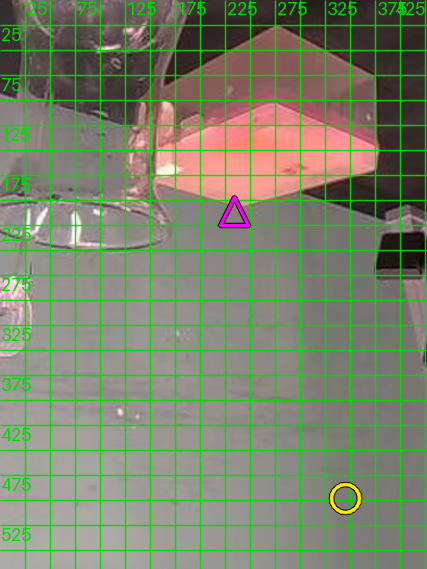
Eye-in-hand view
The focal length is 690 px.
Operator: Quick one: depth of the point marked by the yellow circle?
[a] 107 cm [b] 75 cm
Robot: a
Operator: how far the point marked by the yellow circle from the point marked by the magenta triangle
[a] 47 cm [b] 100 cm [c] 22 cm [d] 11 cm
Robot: a
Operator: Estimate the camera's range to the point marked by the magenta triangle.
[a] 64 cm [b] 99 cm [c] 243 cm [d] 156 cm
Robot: b
